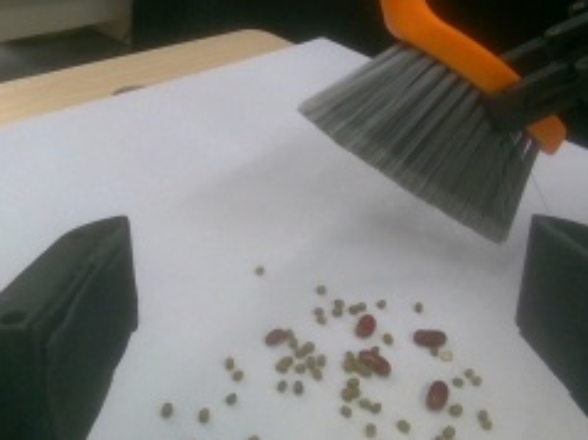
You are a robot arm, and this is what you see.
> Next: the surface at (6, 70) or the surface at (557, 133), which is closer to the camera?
The surface at (557, 133).
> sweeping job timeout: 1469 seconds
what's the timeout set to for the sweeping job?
1469 seconds
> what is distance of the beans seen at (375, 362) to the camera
255 mm.
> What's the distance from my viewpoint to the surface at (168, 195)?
335 mm.
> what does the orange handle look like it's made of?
hard plastic
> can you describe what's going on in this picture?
Small greenish beans and a few larger dark red ones are scattered over a white surface. A brush with grey bristles and an orange handle is held above them by a black gripper at the upper right. Two dark gripper fingers show at the left and right edges, with a light wood surface behind.
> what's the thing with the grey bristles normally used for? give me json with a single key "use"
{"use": "sweeping up small bits of debris"}
